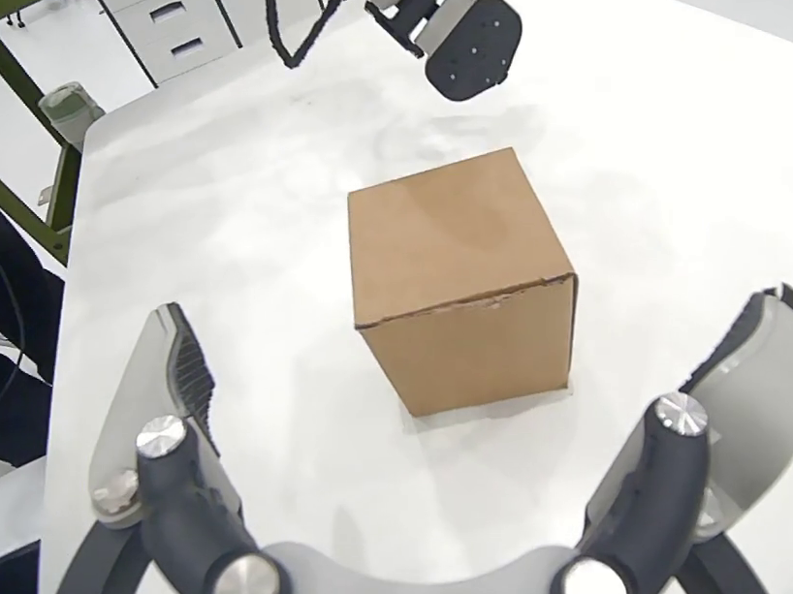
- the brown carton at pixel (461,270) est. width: 8 centimetres
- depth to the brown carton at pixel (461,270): 17 centimetres
